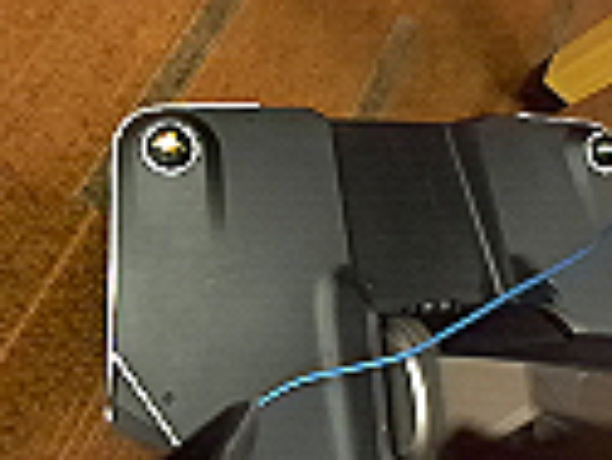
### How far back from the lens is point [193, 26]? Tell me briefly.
Measured from the camera, point [193, 26] is 78.0 centimetres away.

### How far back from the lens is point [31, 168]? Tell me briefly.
Measured from the camera, point [31, 168] is 65.7 centimetres away.

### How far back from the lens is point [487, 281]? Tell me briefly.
Measured from the camera, point [487, 281] is 51.3 centimetres away.

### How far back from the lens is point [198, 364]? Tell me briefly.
Measured from the camera, point [198, 364] is 39.7 centimetres away.

